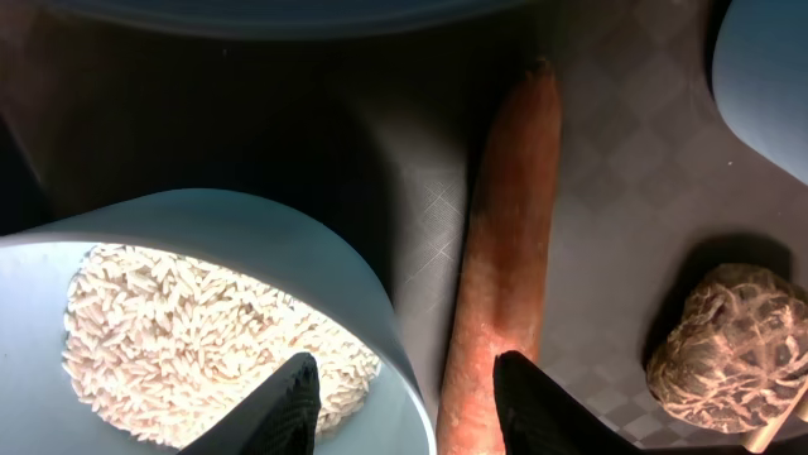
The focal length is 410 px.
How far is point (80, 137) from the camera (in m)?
0.10
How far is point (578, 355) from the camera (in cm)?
14.1
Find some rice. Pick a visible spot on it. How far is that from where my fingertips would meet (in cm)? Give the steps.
Where the fingertips would meet: pixel (402, 373), depth ≈ 9.5 cm
Rice: pixel (186, 330), depth ≈ 11.8 cm
Ahead = object depth − fingertip depth = 11.8 − 9.5 = 2.3 cm
Right of the fingertips ≈ -6.3 cm
Down from the fingertips ≈ -0.4 cm
Total distance = √(ahead² + right² + down²) = √(2.3² + (-6.3)² + (-0.4)²) = 6.7 cm
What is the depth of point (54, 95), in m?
0.10
